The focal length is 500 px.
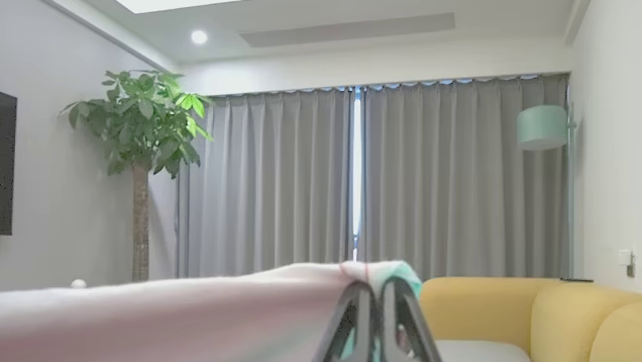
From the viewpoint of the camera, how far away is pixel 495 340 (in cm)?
240.7

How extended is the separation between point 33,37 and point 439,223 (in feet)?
8.936

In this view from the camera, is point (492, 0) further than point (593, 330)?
Yes

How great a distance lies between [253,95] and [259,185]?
71.4cm

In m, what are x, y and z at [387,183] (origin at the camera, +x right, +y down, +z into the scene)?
(0.491, 0.020, 3.701)

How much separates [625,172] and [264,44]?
276.9cm

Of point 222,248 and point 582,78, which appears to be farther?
point 222,248

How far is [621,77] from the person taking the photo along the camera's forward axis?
6.965 ft

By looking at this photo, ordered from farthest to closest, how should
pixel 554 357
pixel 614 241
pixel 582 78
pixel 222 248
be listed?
pixel 222 248, pixel 582 78, pixel 614 241, pixel 554 357

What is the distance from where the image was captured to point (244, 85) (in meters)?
4.166

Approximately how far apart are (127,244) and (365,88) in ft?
6.743

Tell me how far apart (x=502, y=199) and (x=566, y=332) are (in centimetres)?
202.6

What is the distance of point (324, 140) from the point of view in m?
3.913

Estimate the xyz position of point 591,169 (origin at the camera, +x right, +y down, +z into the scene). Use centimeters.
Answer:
(149.3, -7.2, 265.8)

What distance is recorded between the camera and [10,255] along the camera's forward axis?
2.743 metres

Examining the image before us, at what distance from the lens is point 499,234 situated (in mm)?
3384

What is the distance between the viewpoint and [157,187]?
389.6 centimetres

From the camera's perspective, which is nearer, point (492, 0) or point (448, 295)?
point (448, 295)

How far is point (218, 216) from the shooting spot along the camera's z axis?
4055 mm

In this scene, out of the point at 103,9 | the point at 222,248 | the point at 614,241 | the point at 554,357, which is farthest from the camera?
the point at 222,248

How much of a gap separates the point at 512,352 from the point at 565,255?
4.698ft

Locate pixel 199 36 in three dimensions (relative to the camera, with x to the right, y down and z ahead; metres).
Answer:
(-0.871, -1.027, 3.898)

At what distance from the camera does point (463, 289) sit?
2.563 m
